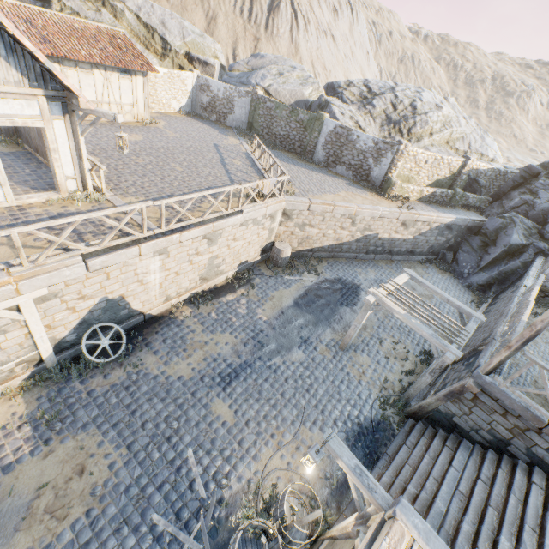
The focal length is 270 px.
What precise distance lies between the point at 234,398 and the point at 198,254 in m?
5.34

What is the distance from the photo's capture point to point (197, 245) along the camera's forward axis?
33.8ft

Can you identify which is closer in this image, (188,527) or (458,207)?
(188,527)

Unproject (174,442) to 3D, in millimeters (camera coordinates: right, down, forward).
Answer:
(-2655, 4456, 7293)

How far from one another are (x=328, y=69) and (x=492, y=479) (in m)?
56.9

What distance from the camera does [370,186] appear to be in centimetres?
1864

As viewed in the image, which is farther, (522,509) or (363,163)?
(363,163)

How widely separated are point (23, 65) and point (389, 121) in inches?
960

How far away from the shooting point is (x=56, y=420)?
7.06 m

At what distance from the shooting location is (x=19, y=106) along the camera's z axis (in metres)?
7.29

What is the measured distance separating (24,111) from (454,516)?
1479 centimetres

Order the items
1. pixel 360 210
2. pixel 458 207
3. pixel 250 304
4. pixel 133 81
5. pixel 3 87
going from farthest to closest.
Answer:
pixel 458 207 > pixel 133 81 > pixel 360 210 > pixel 250 304 > pixel 3 87

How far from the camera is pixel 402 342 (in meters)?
12.4

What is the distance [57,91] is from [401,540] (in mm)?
12512

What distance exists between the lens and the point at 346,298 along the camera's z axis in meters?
14.0

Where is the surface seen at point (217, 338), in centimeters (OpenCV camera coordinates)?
(-212, 238, 1022)

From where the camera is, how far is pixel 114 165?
1214cm

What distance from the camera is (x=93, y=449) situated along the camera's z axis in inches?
267

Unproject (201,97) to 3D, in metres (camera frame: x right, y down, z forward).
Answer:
(-6.36, -15.37, 23.81)

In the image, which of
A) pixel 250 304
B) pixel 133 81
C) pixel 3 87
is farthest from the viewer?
pixel 133 81

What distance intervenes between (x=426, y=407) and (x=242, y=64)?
1229 inches

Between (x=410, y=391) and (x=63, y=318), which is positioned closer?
(x=63, y=318)

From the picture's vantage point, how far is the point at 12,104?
7.17 metres
